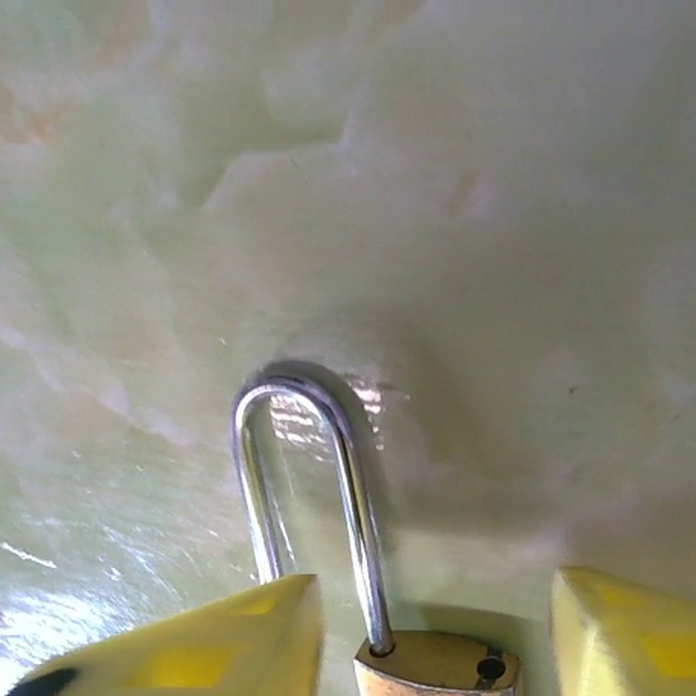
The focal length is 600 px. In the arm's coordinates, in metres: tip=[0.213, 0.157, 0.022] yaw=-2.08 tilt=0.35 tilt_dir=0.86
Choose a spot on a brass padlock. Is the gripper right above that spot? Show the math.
Brass padlock: at (434, 686)
Spot straight below the gripper: (460, 550)
Offset right in the image: about -0.002 m
Offset up in the image: about -0.022 m
Image right, in the arm's axes = (cos(yaw), sin(yaw)) = (cos(-2.08), sin(-2.08)) = (-0.487, -0.873)
Image up, in the arm's axes = (-sin(yaw), cos(yaw)) = (0.873, -0.487)
Move = offset right * image right + offset up * image up = -0.002 * (-0.487, -0.873) + (-0.022) * (0.873, -0.487) = (-0.018, 0.012) m
Target = tip + move = (0.213, 0.157) + (-0.018, 0.012) = (0.195, 0.169) m
Length of the move = sqrt((-0.018)^2 + 0.012^2) = 0.022 m
Lined up (within 0.02 m)? 0.022 >= 0.02, so no
